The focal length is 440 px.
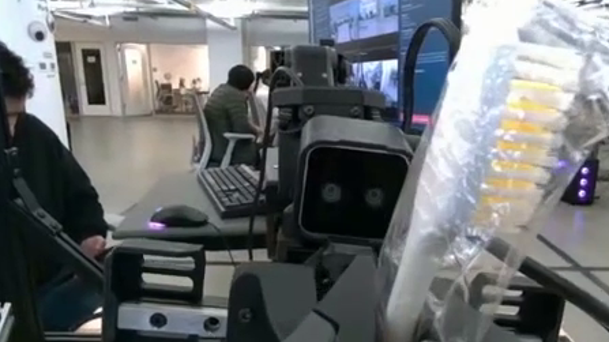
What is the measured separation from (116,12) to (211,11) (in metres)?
1.025

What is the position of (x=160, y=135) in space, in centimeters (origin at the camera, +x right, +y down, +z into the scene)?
(-159.9, -38.7, 511.4)

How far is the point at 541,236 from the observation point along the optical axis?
3464 millimetres

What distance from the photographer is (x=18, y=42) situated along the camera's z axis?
12.188 ft

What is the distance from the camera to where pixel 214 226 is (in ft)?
3.207

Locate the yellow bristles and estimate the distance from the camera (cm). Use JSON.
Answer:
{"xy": [525, 130], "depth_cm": 6.6}

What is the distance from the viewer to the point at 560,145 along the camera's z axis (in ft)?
0.216

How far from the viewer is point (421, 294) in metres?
0.069

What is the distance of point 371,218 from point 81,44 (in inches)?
224.24

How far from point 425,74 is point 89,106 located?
514.3cm

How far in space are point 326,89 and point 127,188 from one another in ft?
13.145

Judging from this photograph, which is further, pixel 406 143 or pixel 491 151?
pixel 406 143

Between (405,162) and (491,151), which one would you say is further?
(405,162)

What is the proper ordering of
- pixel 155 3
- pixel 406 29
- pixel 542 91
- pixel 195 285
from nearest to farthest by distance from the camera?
pixel 542 91 → pixel 195 285 → pixel 406 29 → pixel 155 3

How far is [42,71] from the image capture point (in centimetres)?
378.4

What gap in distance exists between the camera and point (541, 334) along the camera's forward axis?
17.8 cm

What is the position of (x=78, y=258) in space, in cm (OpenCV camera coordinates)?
(-27.5, 10.7, 55.5)

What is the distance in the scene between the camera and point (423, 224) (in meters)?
0.070
